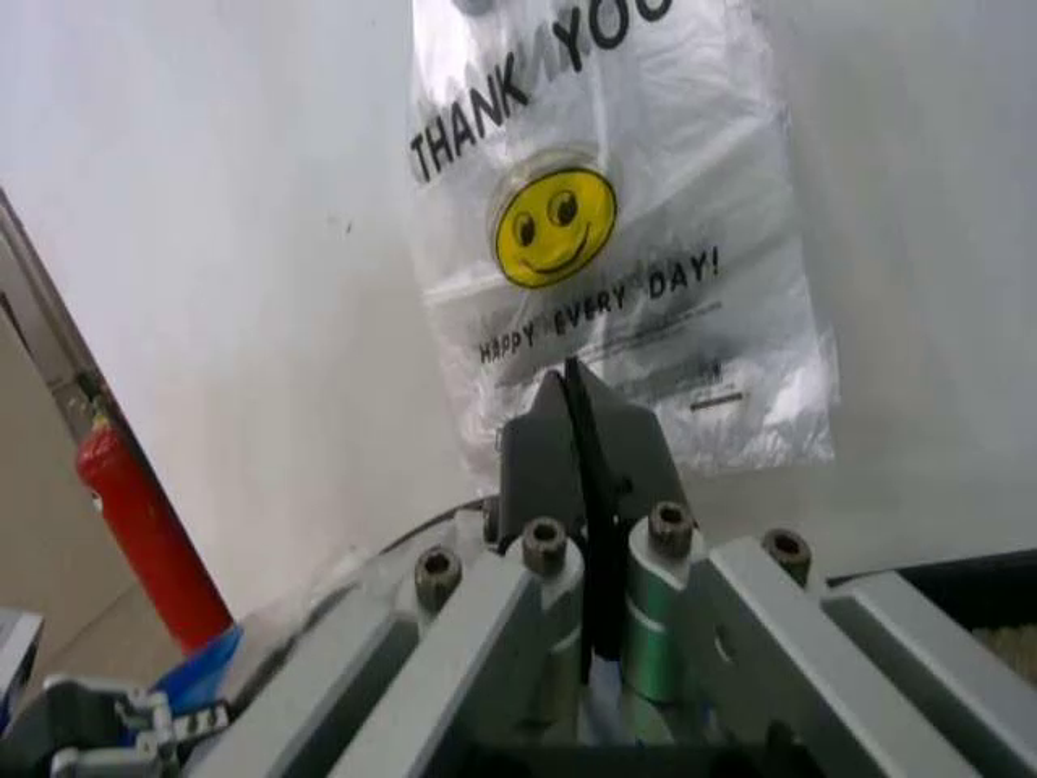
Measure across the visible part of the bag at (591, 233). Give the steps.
Physical size ≈ 31.4 cm
Edges: (413, 248), (794, 217)
Size in pixels = sqrt((794 - 413)^2 + (248 - 217)^2) = 382 px
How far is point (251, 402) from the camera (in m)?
0.687
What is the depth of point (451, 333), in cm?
49.5
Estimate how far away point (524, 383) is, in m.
0.456
